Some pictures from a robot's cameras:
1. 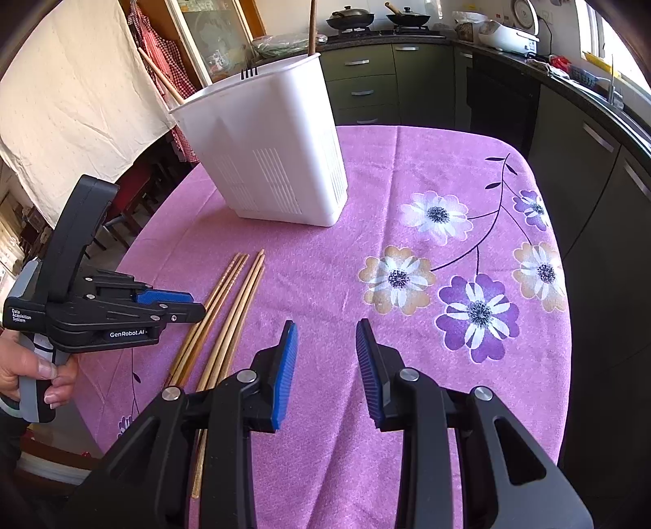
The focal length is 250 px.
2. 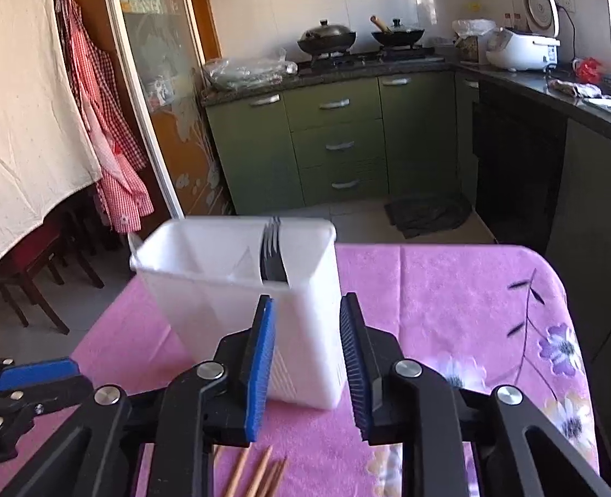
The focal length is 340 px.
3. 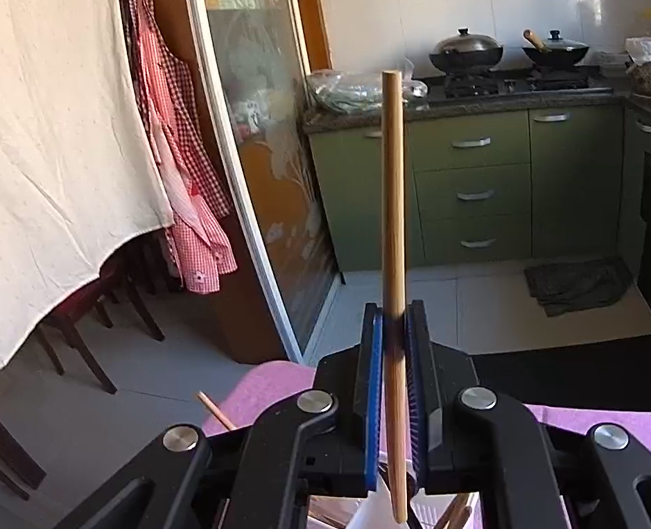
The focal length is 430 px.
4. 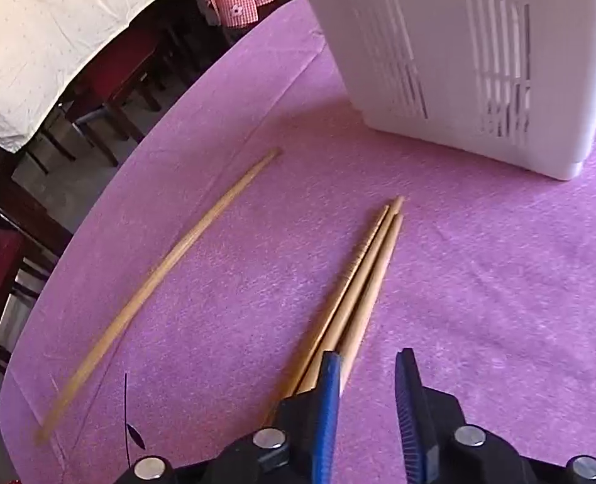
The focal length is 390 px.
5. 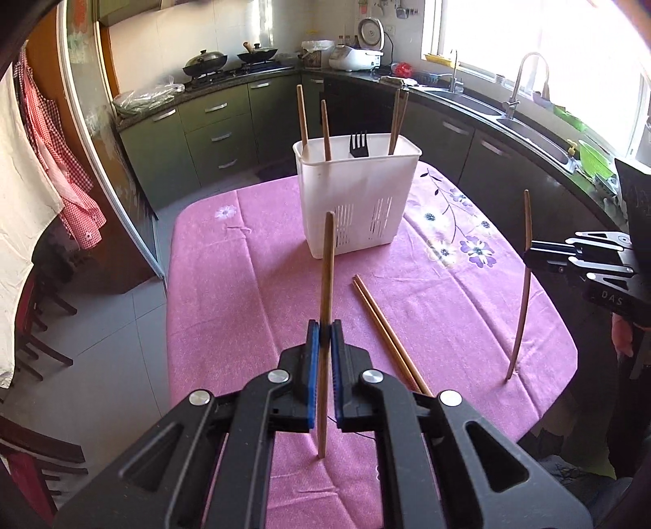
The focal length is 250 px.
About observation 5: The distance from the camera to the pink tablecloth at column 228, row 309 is 0.31 metres.
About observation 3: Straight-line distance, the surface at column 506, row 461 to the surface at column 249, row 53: 1.44 metres.
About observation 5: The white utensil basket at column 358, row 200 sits 0.29 metres from the camera.
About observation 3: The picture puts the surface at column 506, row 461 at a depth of 0.06 metres.
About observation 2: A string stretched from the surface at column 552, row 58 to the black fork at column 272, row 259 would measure 1.47 metres.
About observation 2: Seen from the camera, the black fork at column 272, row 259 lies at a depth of 0.23 metres.
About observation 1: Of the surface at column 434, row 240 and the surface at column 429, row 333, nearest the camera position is the surface at column 429, row 333.
